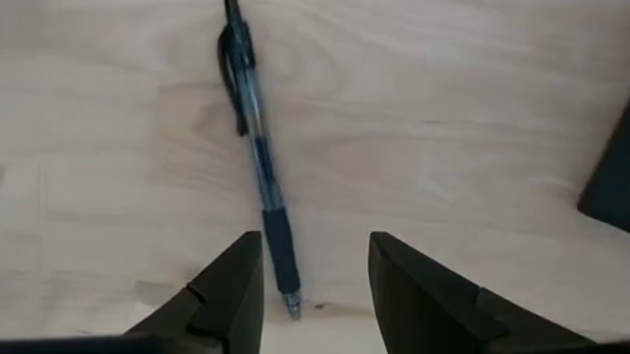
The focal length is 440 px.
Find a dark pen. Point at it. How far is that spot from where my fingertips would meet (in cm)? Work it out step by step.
Where the fingertips would meet: pixel (318, 247), depth ≈ 11.0 cm
Dark pen: pixel (237, 60), depth ≈ 17.4 cm
Forward = object depth − fingertip depth = 17.4 − 11.0 = 6.4 cm
Right of the fingertips ≈ -2.6 cm
Down from the fingertips ≈ -6.3 cm
Total distance = √(forward² + right² + down²) = √(6.4² + (-2.6)² + (-6.3)²) = 9.3 cm
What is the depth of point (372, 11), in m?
0.177
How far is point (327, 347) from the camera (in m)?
0.213
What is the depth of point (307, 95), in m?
0.184
